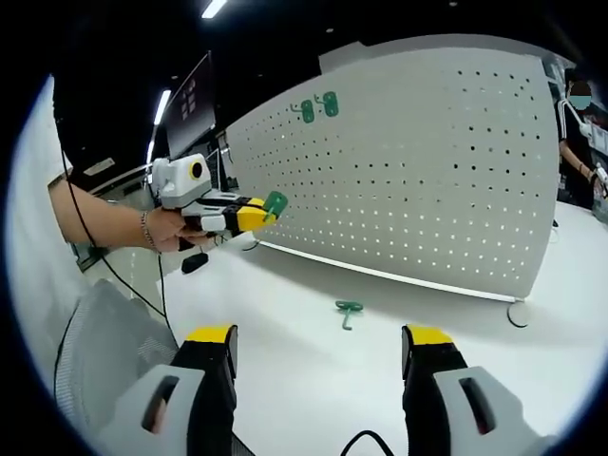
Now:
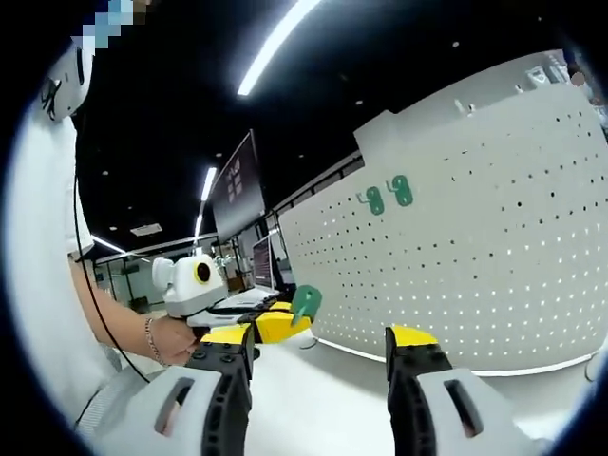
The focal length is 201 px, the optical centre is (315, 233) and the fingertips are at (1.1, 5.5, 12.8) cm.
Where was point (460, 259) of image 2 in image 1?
[392, 181]
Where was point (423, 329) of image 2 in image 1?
[357, 240]
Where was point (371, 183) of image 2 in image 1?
[306, 98]
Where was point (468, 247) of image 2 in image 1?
[400, 171]
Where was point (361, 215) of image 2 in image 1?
[296, 123]
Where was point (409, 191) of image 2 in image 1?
[337, 105]
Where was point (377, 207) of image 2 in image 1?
[309, 117]
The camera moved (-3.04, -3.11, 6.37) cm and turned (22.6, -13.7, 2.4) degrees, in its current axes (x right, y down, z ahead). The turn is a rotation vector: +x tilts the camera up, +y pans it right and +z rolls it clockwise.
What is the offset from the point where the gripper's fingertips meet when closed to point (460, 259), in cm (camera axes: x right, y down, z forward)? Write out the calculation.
Match in image 1: (392, 181)
Lens distortion: too large to triangulate
Depth ≈ 21.0 cm
Right of the camera ≈ 18.8 cm
Down from the camera ≈ 3.4 cm
From the fingertips = (right, down, depth) - fingertips = (18.8, 3.4, 21.0) - (1.1, 5.5, 12.8) = (17.7, -2.1, 8.2) cm
Between the fingers? no
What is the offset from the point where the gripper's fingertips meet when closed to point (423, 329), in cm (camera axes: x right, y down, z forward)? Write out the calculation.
Match in image 1: (357, 240)
Lens distortion: too large to triangulate
Depth ≈ 26.4 cm
Right of the camera ≈ 17.4 cm
Down from the camera ≈ 15.4 cm
From the fingertips = (right, down, depth) - fingertips = (17.4, 15.4, 26.4) - (1.1, 5.5, 12.8) = (16.3, 9.9, 13.6) cm
Between the fingers? no
